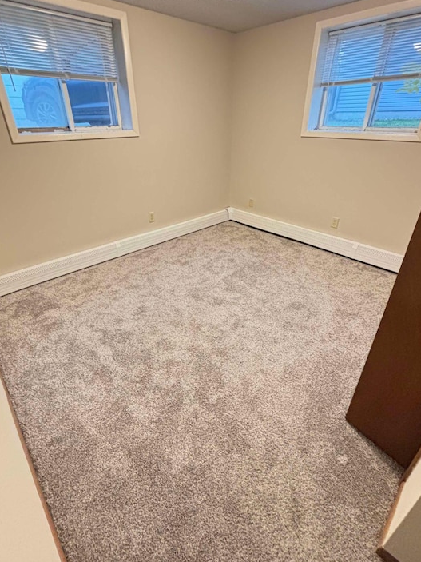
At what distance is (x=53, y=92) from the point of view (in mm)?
2313

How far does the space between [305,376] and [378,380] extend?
51cm

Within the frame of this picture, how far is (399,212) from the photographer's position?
267 centimetres

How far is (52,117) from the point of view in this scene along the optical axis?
2.39m

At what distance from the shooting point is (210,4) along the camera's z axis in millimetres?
2307

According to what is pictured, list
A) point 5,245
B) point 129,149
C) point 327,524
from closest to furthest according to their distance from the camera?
point 327,524 < point 5,245 < point 129,149

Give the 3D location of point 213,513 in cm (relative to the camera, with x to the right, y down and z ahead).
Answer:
(1, 91, 118)

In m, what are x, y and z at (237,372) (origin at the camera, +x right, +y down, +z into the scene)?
(0.16, 0.55, 1.78)

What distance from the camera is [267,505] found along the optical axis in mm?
1204

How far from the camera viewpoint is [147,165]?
304 centimetres

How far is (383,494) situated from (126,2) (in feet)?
12.3

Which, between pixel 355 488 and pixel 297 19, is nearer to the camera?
pixel 355 488

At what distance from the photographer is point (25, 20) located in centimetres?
199

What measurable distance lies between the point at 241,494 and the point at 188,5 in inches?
138

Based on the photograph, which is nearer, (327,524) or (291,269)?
(327,524)

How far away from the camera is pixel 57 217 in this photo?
8.57ft

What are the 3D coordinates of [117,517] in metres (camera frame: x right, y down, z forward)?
(-0.37, 0.92, 1.17)

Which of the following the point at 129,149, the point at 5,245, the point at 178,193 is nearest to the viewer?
the point at 5,245

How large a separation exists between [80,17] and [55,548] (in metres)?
3.35

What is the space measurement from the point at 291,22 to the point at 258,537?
3.91m

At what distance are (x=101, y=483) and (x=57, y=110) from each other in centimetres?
277

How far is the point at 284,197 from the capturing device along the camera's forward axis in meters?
3.47

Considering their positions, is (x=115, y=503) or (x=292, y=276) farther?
(x=292, y=276)
